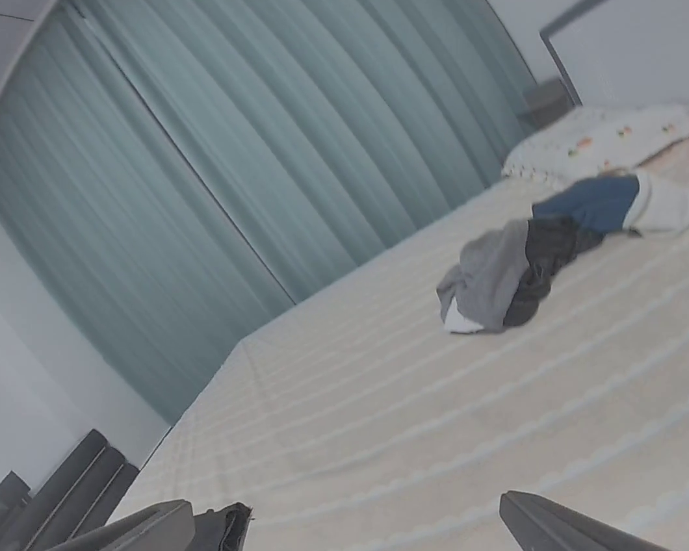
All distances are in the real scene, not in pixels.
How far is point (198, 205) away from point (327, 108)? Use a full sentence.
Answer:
The distance from point (198, 205) to point (327, 108) is 2.8 feet.
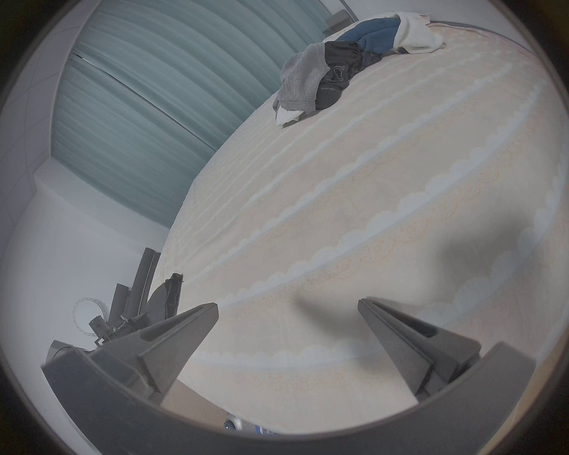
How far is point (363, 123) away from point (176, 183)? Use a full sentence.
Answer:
The distance from point (363, 123) to point (176, 183) is 6.8 feet.
